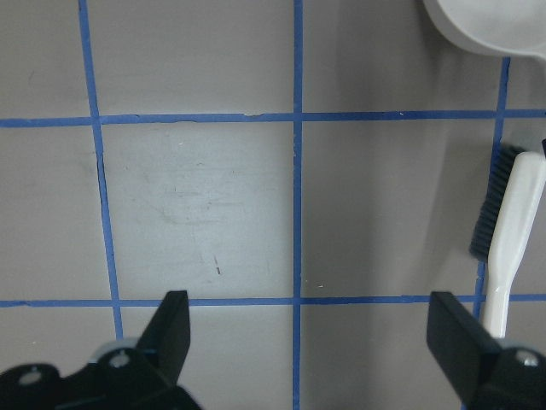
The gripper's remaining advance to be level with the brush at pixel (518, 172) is 286 millimeters.
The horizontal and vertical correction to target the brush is 239 millimeters to the right and 15 millimeters up.
